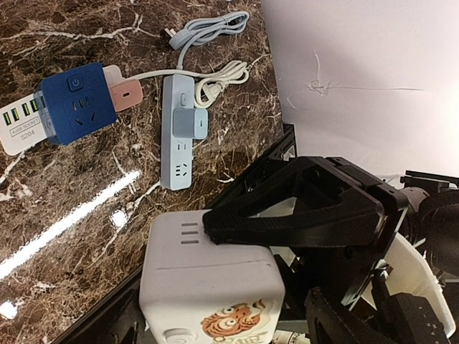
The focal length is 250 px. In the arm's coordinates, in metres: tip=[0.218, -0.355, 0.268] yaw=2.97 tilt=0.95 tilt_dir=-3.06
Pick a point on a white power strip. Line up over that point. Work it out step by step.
White power strip: at (21, 125)
Spot straight below the gripper: (229, 303)
Error right in the image: about -0.034 m
Error up in the image: about 0.083 m
Image right, in the arm's axes = (cos(yaw), sin(yaw)) = (cos(2.97), sin(2.97)) = (-0.985, 0.171)
Image up, in the arm's axes = (-sin(yaw), cos(yaw)) = (-0.171, -0.985)
Move = error right * image right + error up * image up = -0.034 * (-0.985, 0.171) + 0.083 * (-0.171, -0.985) = (0.019, -0.088) m
Target = tip + move = (0.218, -0.355) + (0.019, -0.088) = (0.237, -0.443) m
Length of the move = sqrt(0.019^2 + (-0.088)^2) = 0.090 m
Already lined up (within 0.02 m)? 0.090 >= 0.02, so no
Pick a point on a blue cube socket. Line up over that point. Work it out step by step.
Blue cube socket: at (74, 99)
Spot straight below the gripper: (229, 303)
Error right in the image: about 0.006 m (as if seen from straight overhead; perspective puts the point's pixel left of the landing spot)
Error up in the image: about 0.099 m
Image right, in the arm's axes = (cos(yaw), sin(yaw)) = (cos(2.97), sin(2.97)) = (-0.985, 0.171)
Image up, in the arm's axes = (-sin(yaw), cos(yaw)) = (-0.171, -0.985)
Move = error right * image right + error up * image up = 0.006 * (-0.985, 0.171) + 0.099 * (-0.171, -0.985) = (-0.023, -0.096) m
Target = tip + move = (0.218, -0.355) + (-0.023, -0.096) = (0.195, -0.451) m
Length of the move = sqrt((-0.023)^2 + (-0.096)^2) = 0.099 m
Already lined up (within 0.02 m)? 0.099 >= 0.02, so no
